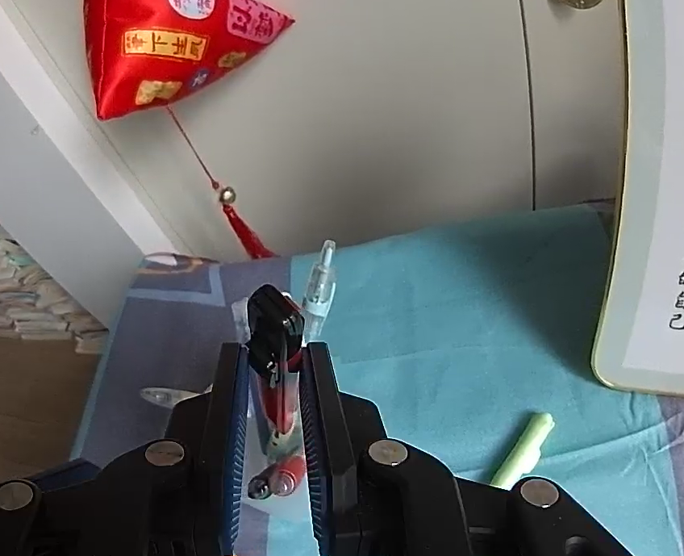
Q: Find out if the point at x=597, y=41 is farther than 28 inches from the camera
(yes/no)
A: No
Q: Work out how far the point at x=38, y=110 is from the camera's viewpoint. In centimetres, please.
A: Around 48.0 centimetres.
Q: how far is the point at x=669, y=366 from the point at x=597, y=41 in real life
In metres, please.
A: About 0.357 metres.
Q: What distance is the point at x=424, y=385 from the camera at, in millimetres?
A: Around 320 millimetres.
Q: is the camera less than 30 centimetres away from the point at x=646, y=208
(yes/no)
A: Yes
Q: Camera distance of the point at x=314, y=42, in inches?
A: It's 18.3 inches away.
